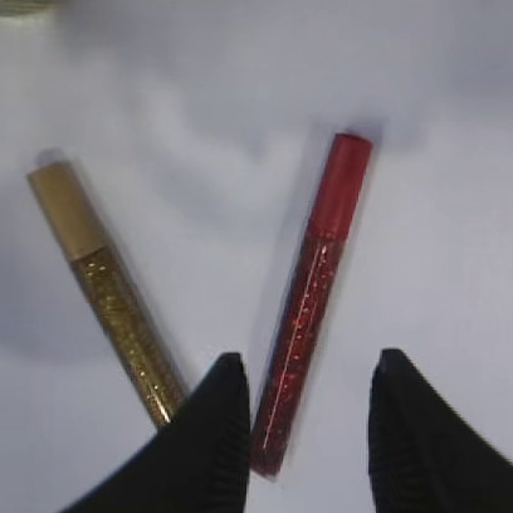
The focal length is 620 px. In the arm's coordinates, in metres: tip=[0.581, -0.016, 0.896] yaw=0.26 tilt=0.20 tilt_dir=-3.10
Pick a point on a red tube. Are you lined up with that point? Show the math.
Red tube: at (312, 296)
Where the gripper would land: (350, 223)
Error right in the image ≈ -0.012 m
Error up in the image ≈ -0.025 m
Image right, in the arm's axes = (cos(yaw), sin(yaw)) = (cos(0.26), sin(0.26)) = (0.966, 0.257)
Image up, in the arm's axes = (-sin(yaw), cos(yaw)) = (-0.257, 0.966)
Move = error right * image right + error up * image up = -0.012 * (0.966, 0.257) + (-0.025) * (-0.257, 0.966) = (-0.005, -0.027) m
Target = tip + move = (0.581, -0.016) + (-0.005, -0.027) = (0.576, -0.043) m
Distance to move = sqrt((-0.005)^2 + (-0.027)^2) = 0.027 m
Lined up (within 0.02 m)? 0.027 >= 0.02, so no
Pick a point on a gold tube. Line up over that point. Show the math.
Gold tube: at (108, 291)
Where the gripper would land: (350, 223)
Error right in the image ≈ -0.083 m
Error up in the image ≈ -0.030 m
Image right, in the arm's axes = (cos(yaw), sin(yaw)) = (cos(0.26), sin(0.26)) = (0.966, 0.257)
Image up, in the arm's axes = (-sin(yaw), cos(yaw)) = (-0.257, 0.966)
Move = error right * image right + error up * image up = -0.083 * (0.966, 0.257) + (-0.030) * (-0.257, 0.966) = (-0.072, -0.050) m
Target = tip + move = (0.581, -0.016) + (-0.072, -0.050) = (0.509, -0.066) m
Distance to move = sqrt((-0.072)^2 + (-0.050)^2) = 0.088 m
Lined up to begin with (within 0.02 m)? 0.088 >= 0.02, so no
